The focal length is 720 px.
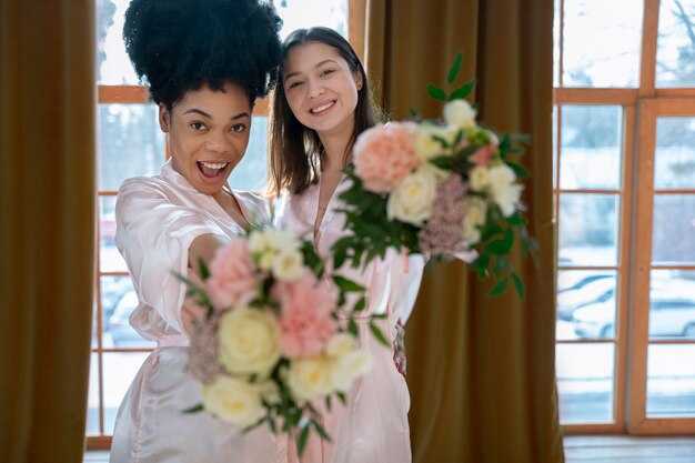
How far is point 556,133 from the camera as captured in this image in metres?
3.67

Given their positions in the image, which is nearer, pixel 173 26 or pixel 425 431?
pixel 173 26

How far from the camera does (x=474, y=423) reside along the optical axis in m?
3.53

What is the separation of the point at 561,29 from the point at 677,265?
1402mm

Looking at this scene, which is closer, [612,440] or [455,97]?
[455,97]

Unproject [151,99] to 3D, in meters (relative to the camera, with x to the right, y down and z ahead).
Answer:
(-0.49, -0.33, 1.79)

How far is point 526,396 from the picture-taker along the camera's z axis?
138 inches

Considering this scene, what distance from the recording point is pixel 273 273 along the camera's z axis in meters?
0.91

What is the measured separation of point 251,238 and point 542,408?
9.54 feet

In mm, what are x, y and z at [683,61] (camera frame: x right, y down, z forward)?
(1766, -893, 3764)

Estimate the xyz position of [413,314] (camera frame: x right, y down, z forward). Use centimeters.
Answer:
(31, 39, 334)

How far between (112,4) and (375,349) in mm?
2425

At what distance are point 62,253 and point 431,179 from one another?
2.67m

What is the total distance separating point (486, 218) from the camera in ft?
3.34

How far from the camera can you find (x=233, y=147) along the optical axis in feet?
5.72

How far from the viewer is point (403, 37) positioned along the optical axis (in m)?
3.23

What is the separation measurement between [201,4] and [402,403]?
111 centimetres

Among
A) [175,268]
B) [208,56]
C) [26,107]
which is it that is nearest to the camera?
[175,268]

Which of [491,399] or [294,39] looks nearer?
[294,39]

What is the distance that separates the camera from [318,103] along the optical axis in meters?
1.85

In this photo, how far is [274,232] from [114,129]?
289 centimetres

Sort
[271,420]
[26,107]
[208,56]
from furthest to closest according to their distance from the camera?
[26,107], [208,56], [271,420]

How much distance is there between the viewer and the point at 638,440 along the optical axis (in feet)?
12.4
